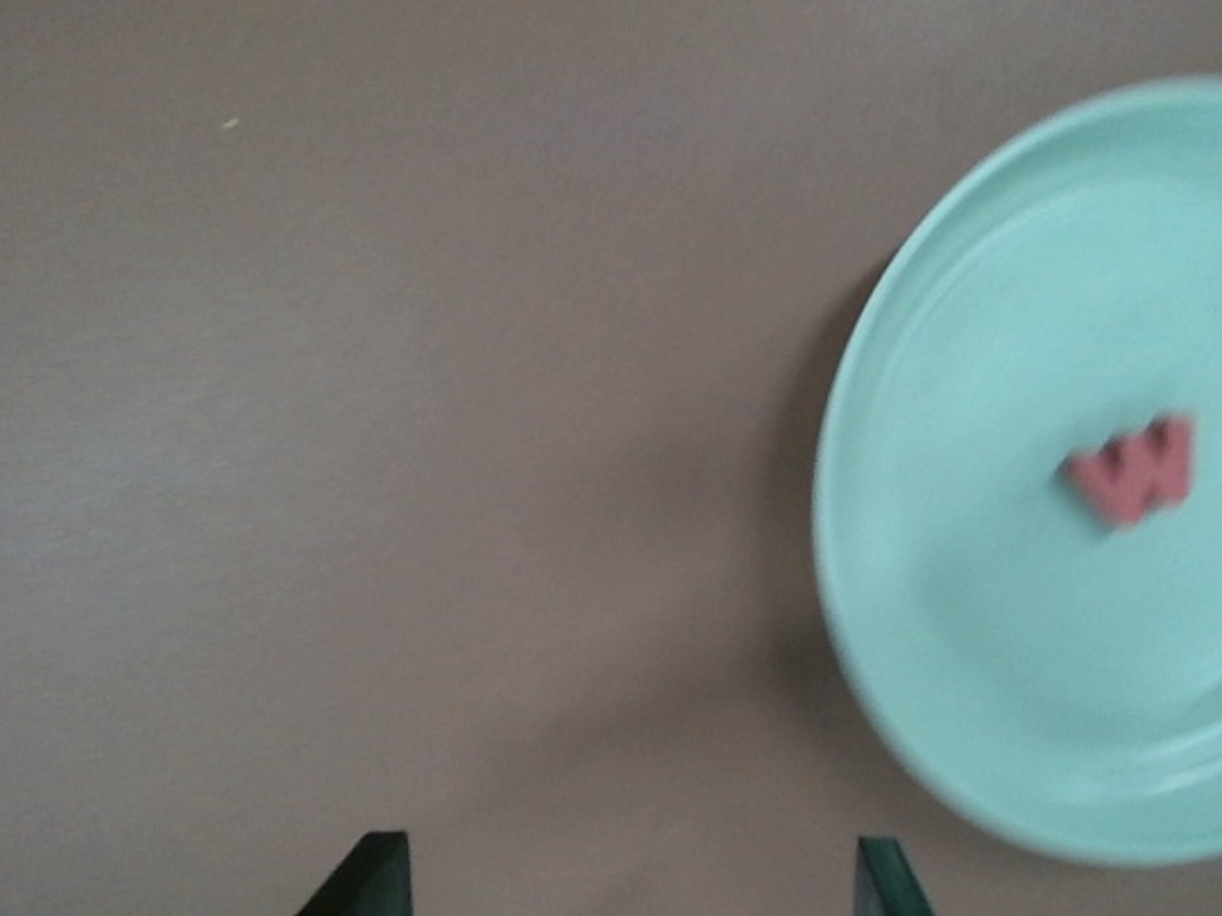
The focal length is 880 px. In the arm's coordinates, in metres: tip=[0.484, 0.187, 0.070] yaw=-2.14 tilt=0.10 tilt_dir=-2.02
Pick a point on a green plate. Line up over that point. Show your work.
Green plate: pixel (989, 660)
Spot straight below the gripper: (626, 737)
Error right in the picture ≈ 0.101 m
Error up in the picture ≈ 0.019 m
Picture right, in the arm's axes = (cos(yaw), sin(yaw)) = (cos(-2.14), sin(-2.14)) = (-0.539, -0.842)
Picture up, in the arm's axes = (-sin(yaw), cos(yaw)) = (0.842, -0.539)
Move = error right * picture right + error up * picture up = 0.101 * (-0.539, -0.842) + 0.019 * (0.842, -0.539) = (-0.038, -0.095) m
Target = tip + move = (0.484, 0.187) + (-0.038, -0.095) = (0.446, 0.092) m
Length of the move = sqrt((-0.038)^2 + (-0.095)^2) = 0.102 m
Already lined up (within 0.02 m)? 0.102 >= 0.02, so no
